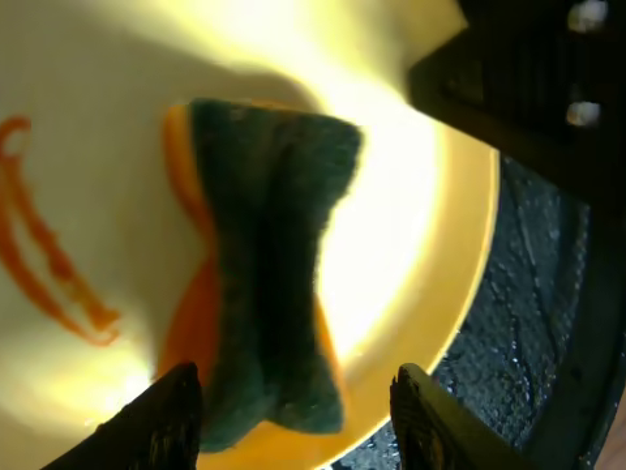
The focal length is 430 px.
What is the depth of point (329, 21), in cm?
14.0
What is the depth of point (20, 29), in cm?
11.1
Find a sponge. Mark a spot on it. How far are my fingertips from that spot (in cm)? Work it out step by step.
Where the fingertips would meet: at (292, 386), depth ≈ 9.5 cm
Sponge: at (260, 158), depth ≈ 10.3 cm
Forward = object depth − fingertip depth = 10.3 − 9.5 = 0.8 cm
Right of the fingertips ≈ -0.8 cm
Down from the fingertips ≈ -5.3 cm
Distance = √(forward² + right² + down²) = √(0.8² + (-0.8)² + (-5.3)²) = 5.4 cm
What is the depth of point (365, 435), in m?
0.143
